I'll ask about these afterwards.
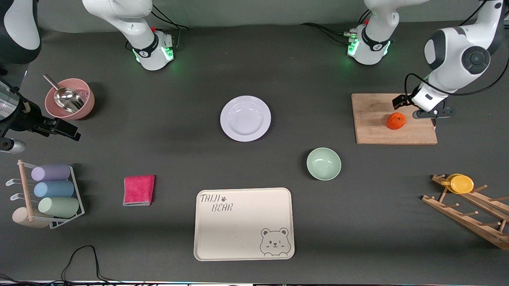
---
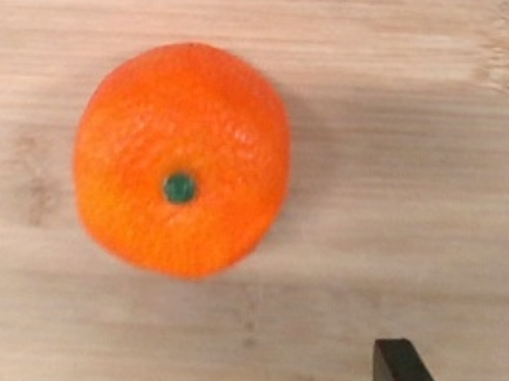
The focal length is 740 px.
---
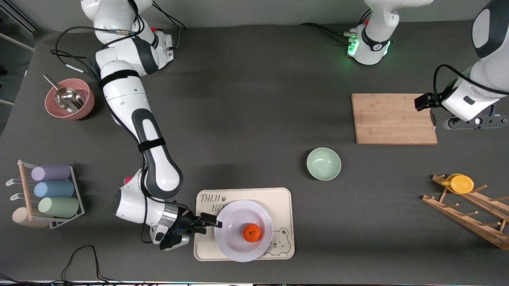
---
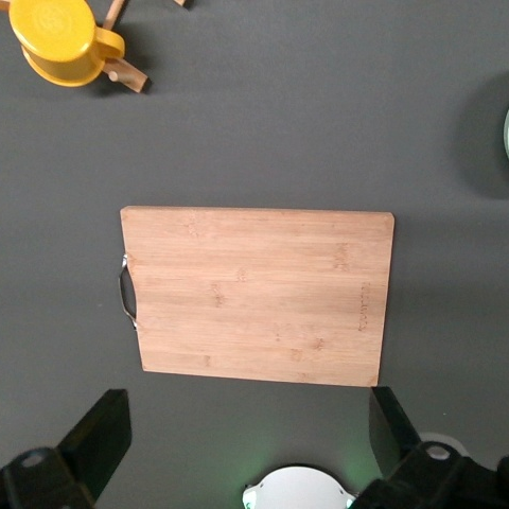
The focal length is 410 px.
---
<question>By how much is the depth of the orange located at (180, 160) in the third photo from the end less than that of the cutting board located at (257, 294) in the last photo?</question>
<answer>12.7 inches</answer>
